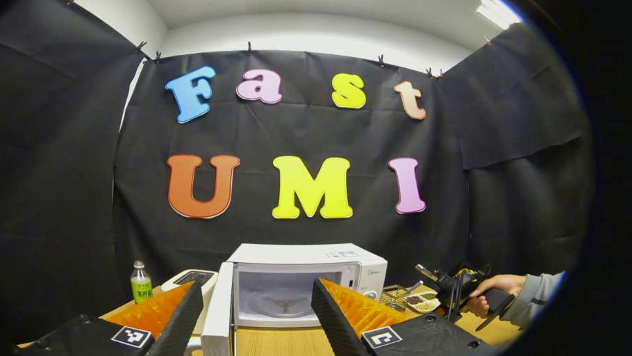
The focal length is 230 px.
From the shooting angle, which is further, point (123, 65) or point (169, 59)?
point (169, 59)

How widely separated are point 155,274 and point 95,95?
0.938 m

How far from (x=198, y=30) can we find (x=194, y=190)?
1223 millimetres

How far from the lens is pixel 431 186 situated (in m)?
1.036

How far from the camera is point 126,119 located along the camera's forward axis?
0.744m

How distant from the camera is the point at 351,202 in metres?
0.941

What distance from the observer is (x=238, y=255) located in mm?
522

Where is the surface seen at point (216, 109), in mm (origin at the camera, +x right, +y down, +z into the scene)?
(-436, -363, 893)

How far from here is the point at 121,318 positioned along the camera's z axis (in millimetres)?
54

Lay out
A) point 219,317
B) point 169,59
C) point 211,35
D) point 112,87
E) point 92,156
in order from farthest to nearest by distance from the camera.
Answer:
point 211,35 > point 169,59 > point 112,87 > point 92,156 > point 219,317

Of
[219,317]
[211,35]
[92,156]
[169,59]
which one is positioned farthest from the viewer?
[211,35]

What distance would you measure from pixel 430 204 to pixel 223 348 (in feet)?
3.591

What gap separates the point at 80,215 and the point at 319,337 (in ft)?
3.126

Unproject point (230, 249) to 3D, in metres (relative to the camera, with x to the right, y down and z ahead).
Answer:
(-0.324, 0.320, 0.775)

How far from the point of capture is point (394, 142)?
104.7 centimetres

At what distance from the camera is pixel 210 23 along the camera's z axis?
1037mm

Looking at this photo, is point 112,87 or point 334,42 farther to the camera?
point 334,42

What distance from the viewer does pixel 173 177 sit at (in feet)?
2.522

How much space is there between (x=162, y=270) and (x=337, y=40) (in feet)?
5.596

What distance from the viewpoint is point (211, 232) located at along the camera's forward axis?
0.768 m

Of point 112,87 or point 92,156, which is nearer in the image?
point 92,156

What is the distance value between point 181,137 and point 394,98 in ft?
3.596

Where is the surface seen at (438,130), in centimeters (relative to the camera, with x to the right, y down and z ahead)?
(71.5, -30.5, 110.9)
